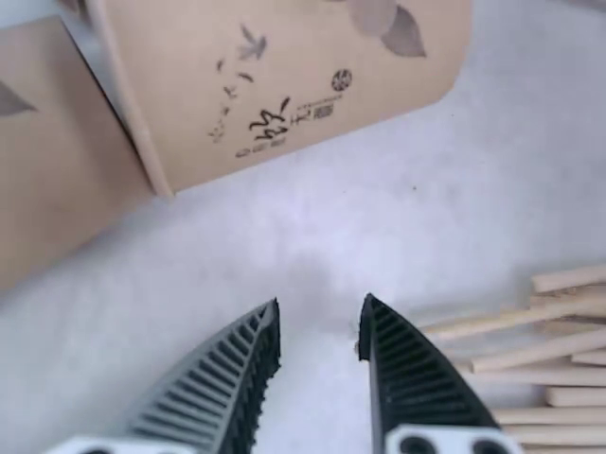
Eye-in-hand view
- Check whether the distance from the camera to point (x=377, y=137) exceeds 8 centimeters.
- Yes.
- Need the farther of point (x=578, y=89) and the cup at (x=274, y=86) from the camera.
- Point (x=578, y=89).
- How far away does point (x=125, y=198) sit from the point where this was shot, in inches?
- ~3.9 inches.
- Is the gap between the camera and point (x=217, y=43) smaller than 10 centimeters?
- Yes.
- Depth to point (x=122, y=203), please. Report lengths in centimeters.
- ~10.0 centimeters.
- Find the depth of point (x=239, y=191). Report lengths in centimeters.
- ~13.0 centimeters.
